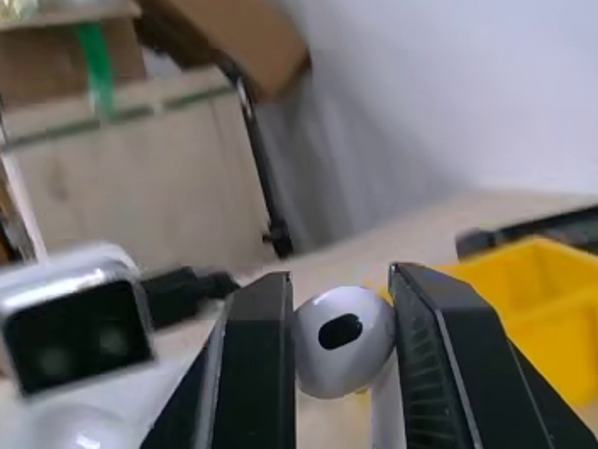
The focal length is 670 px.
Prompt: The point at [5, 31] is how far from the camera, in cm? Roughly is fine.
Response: 104 cm

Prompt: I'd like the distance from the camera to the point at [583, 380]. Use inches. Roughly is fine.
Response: 17 in

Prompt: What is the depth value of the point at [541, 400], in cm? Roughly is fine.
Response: 7 cm

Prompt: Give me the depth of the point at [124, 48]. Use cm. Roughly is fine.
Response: 116 cm

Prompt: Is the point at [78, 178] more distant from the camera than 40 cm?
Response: yes

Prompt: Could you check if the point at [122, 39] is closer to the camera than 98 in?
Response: yes

